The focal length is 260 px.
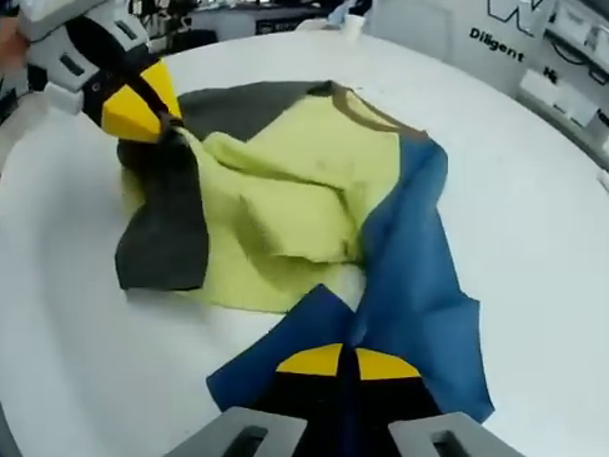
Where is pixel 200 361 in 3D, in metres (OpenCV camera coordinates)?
(-0.058, 0.070, 0.121)

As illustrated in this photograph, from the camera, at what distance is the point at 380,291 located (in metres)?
0.139

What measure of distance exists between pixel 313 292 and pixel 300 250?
0.082 feet

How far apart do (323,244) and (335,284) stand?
2.5 centimetres

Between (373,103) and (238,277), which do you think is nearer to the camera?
(238,277)

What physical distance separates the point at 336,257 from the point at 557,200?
13.51 inches

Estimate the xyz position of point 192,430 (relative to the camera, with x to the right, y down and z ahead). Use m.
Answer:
(-0.061, 0.100, 0.096)

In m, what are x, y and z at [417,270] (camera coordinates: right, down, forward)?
(0.066, 0.025, 0.145)

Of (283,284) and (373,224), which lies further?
(373,224)

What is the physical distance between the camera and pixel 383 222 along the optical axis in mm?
170

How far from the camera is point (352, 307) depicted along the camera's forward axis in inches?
5.60

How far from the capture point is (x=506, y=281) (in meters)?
0.159

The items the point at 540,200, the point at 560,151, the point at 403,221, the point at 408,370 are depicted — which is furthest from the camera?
the point at 560,151

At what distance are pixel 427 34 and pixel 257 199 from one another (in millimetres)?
1224

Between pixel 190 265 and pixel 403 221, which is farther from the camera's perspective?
pixel 403 221

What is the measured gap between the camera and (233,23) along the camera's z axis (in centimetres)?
165.7

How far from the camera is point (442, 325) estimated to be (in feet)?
0.413

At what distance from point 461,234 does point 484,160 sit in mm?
158

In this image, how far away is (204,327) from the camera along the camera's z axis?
0.133 m

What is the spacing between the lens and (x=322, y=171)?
0.687 ft

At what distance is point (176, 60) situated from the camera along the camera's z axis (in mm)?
453

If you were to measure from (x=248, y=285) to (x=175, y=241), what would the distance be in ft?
0.165

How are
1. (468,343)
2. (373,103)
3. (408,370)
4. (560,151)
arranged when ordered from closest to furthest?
1. (408,370)
2. (468,343)
3. (373,103)
4. (560,151)
